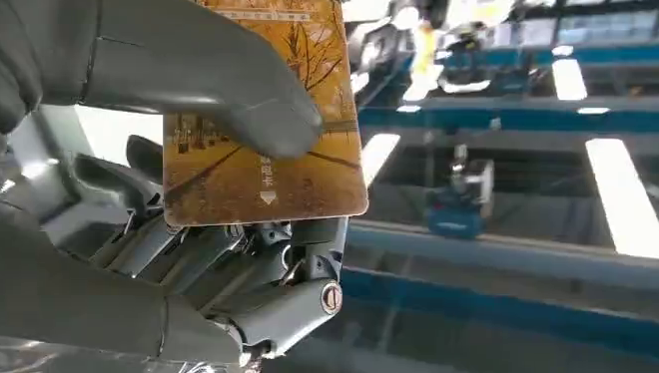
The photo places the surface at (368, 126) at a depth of 454 cm.
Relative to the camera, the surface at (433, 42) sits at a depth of 189 cm.
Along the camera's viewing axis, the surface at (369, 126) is 454 cm out.
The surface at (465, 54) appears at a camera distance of 199 cm.
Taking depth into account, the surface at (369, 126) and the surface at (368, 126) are 1 cm apart.
